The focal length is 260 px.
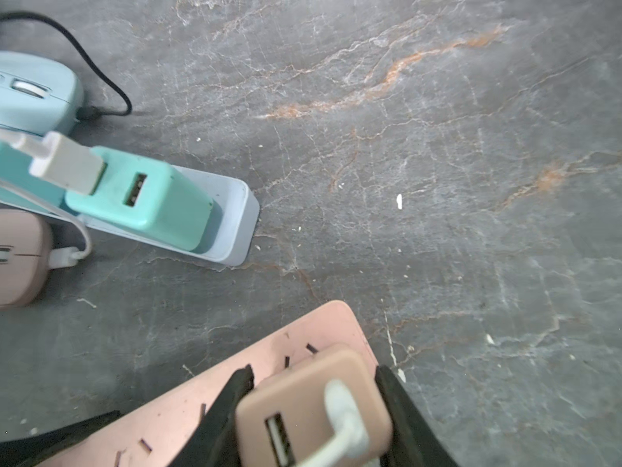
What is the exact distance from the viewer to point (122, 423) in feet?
0.39

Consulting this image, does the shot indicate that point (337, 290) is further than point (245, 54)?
No

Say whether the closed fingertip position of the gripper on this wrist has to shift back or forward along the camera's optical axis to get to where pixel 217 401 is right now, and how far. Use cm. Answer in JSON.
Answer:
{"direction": "back", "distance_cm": 2.9}

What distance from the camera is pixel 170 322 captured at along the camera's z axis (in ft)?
0.52

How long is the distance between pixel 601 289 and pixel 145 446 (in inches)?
9.14

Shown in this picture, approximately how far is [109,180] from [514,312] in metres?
0.20

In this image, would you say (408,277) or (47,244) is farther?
(47,244)

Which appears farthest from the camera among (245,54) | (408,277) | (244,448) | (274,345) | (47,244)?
(245,54)

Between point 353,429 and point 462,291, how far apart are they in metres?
0.11

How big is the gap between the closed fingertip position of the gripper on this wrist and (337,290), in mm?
60

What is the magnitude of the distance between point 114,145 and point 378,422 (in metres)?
0.23

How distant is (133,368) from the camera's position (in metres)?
0.15

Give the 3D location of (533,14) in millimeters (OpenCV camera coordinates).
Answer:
(152, -139, 177)

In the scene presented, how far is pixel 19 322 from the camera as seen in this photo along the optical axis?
0.17 meters

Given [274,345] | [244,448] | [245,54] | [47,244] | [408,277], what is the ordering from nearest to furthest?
[244,448], [274,345], [408,277], [47,244], [245,54]

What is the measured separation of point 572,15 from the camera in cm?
17.3

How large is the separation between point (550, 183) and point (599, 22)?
0.375 feet

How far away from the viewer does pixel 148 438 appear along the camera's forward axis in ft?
0.38

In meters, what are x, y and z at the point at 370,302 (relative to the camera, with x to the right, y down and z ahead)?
(0.033, 0.036, 0.147)

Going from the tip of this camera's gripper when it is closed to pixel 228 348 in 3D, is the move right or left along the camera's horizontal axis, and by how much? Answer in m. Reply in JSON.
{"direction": "left", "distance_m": 0.048}

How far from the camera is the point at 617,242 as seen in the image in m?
0.14

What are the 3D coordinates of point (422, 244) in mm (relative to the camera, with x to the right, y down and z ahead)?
(64, 6, 151)

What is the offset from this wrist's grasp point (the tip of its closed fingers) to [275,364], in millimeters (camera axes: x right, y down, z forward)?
(-16, 5, 22)

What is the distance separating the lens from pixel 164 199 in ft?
0.32

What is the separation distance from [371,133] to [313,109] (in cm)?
4.4

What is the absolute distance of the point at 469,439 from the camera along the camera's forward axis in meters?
0.13
